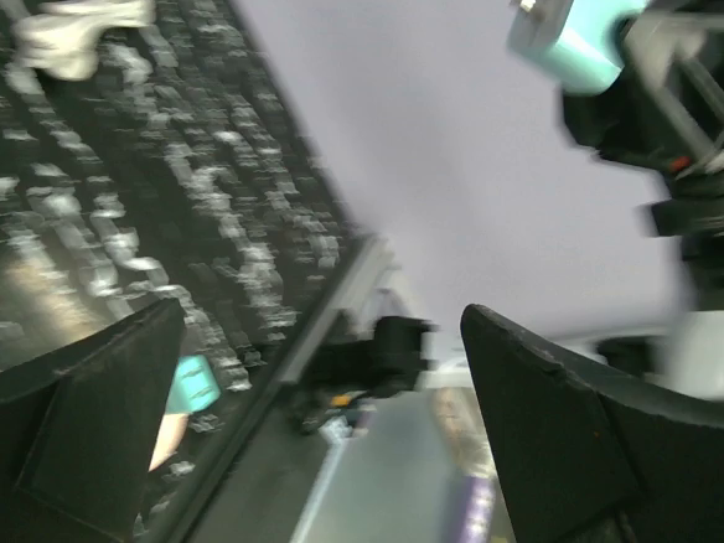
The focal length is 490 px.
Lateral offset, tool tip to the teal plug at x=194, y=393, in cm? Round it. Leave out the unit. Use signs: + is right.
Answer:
-10
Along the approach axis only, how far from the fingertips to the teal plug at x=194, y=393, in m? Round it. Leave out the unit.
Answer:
0.08
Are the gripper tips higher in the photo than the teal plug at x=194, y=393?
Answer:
yes
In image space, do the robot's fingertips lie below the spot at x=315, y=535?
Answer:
no
